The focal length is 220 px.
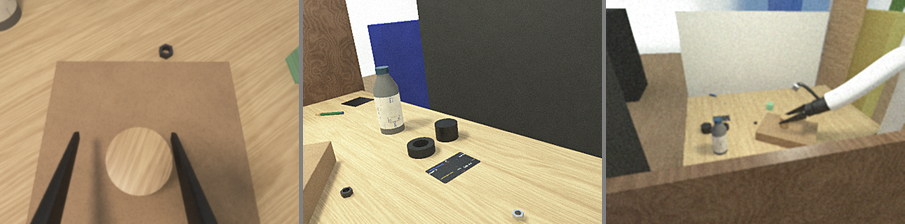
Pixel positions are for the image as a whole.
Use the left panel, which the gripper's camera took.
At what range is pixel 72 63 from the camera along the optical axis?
212mm

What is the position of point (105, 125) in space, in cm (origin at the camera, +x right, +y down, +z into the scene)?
(-3.9, 1.1, 19.2)

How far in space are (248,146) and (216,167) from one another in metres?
0.073

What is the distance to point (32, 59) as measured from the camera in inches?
10.36

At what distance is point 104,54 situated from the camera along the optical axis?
0.271 m

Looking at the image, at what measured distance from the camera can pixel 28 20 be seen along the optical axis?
285mm

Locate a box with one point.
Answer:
(164, 110)

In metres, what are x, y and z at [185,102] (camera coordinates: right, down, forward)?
(0.032, -0.009, 0.204)

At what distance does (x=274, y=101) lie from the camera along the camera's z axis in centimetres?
26.1

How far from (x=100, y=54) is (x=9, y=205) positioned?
19.2 cm

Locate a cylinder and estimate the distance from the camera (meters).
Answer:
(139,161), 0.132 meters

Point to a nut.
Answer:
[166, 48]

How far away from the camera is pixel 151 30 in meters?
0.289

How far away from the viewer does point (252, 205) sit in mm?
177

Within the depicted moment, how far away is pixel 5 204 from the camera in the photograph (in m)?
0.204
